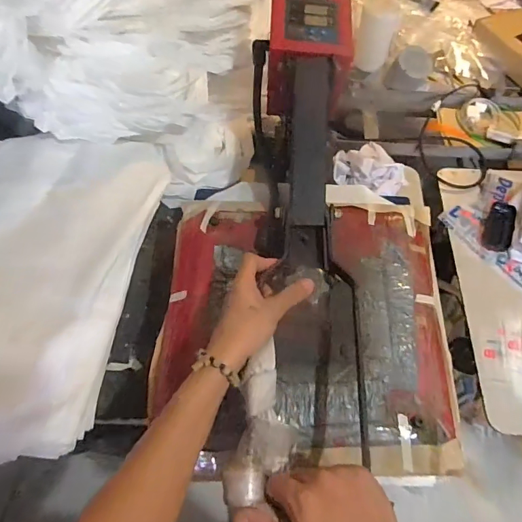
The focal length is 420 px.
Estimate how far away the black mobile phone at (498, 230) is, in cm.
85.8
